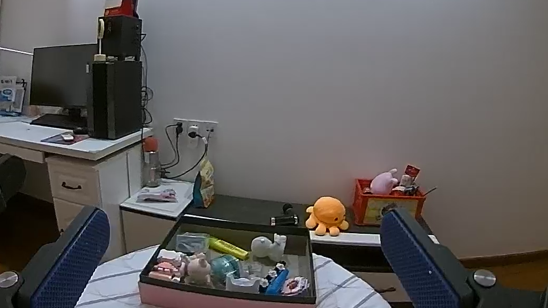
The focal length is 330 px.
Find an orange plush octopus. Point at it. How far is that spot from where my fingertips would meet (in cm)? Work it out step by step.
Where the fingertips would meet: pixel (244, 208), depth ≈ 12.9 cm
Orange plush octopus: pixel (326, 217), depth ≈ 130.3 cm
Ahead = object depth − fingertip depth = 130.3 − 12.9 = 117.4 cm
Right of the fingertips ≈ 35.7 cm
Down from the fingertips ≈ 38.2 cm
Straight-line distance = √(ahead² + right² + down²) = √(117.4² + 35.7² + 38.2²) = 128.5 cm
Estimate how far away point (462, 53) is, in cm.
136.3
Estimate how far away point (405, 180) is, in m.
1.45
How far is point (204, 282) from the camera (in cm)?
50.0
